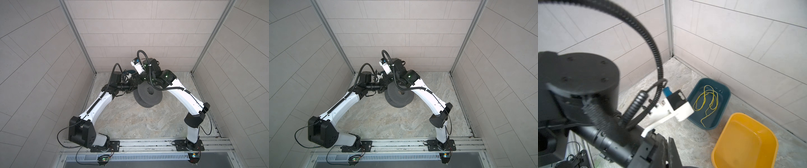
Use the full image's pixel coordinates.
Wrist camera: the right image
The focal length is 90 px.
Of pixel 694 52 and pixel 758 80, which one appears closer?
pixel 758 80

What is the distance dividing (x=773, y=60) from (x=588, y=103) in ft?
1.721

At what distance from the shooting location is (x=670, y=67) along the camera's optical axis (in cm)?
67.9

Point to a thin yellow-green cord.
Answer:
(703,99)

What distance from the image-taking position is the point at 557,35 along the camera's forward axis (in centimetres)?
35.0

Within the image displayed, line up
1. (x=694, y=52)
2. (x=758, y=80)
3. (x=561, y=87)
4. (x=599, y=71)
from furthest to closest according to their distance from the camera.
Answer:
(x=694, y=52), (x=758, y=80), (x=599, y=71), (x=561, y=87)

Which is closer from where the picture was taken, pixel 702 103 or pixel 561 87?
pixel 561 87

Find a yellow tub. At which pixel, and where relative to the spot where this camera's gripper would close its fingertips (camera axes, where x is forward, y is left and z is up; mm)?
[742, 145], offset (303, -316, -166)

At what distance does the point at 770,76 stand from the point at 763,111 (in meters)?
0.198

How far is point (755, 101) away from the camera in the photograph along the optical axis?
47.3 cm

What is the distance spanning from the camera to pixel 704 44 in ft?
1.675

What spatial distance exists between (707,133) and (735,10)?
47.1 cm

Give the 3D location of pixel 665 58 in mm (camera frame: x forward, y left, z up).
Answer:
(779, 16, 244)

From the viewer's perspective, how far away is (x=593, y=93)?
0.261 feet

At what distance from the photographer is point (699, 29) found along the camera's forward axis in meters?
0.484

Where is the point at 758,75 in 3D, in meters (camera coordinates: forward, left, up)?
(0.399, -0.385, 0.059)

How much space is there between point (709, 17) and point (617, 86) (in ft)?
1.638

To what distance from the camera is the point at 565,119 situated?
102mm

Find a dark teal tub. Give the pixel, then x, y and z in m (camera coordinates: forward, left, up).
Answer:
[713, 117], at (0.463, -0.225, -0.126)

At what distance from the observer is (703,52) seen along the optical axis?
547 millimetres
